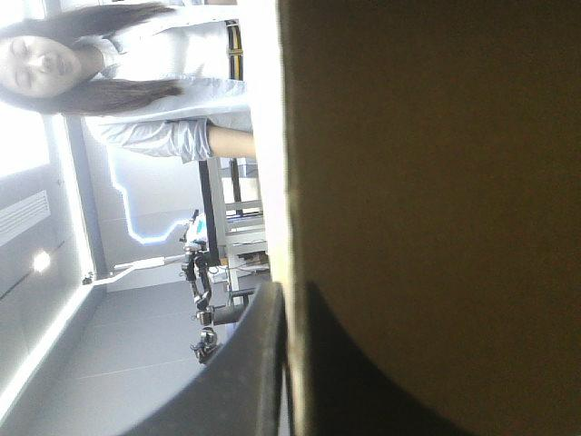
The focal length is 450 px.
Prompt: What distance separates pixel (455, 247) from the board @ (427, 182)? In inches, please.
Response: 0.7 in

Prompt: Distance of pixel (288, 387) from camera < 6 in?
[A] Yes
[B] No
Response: A

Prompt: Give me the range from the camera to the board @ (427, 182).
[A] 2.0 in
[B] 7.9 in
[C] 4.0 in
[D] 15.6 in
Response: C

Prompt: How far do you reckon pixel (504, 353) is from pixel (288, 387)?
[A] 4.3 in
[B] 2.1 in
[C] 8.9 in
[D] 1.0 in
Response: B

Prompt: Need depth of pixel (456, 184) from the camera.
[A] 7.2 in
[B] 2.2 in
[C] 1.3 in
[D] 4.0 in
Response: D

